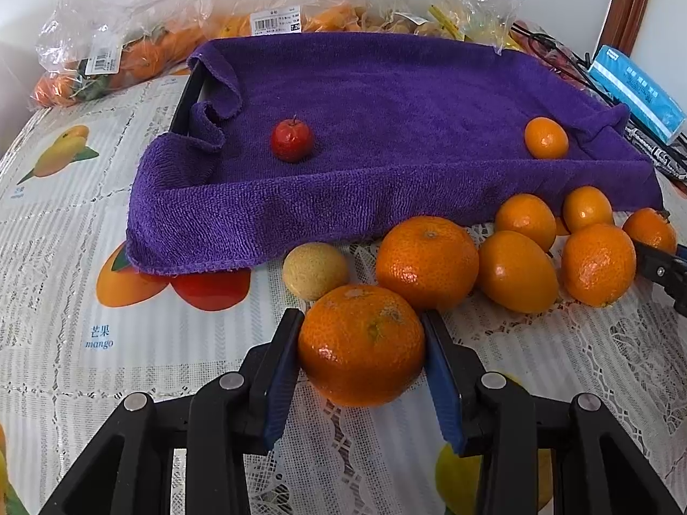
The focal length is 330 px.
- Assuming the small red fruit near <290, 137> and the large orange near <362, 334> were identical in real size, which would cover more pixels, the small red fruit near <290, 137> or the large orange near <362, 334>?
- The large orange
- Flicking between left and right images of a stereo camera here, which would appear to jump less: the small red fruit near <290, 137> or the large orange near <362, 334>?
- The small red fruit
